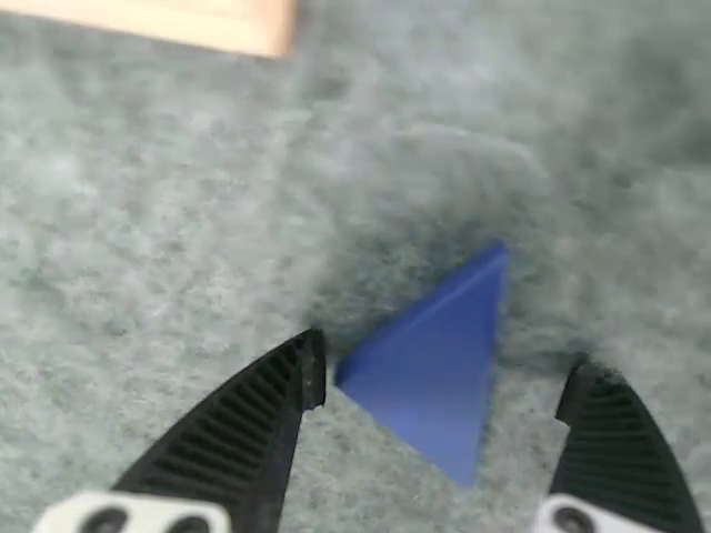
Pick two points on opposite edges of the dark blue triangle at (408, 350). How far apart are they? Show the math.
Actual span ≈ 2.9 cm
Opposite edges: (362, 342), (490, 365)
Span in the image = √((490 - 362)² + (365 - 342)²) = 130 px
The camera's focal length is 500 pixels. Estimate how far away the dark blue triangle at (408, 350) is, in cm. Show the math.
Depth = focal length × actual span / span in the image = 500 × 2.9 / 130 = 11.2 cm
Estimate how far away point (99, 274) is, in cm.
11.3
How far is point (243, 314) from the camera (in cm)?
11.7
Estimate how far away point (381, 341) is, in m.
0.11
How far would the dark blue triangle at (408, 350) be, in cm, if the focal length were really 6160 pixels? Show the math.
Depth = focal length × actual span / span in the image = 6160 × 2.9 / 130 = 137.4 cm
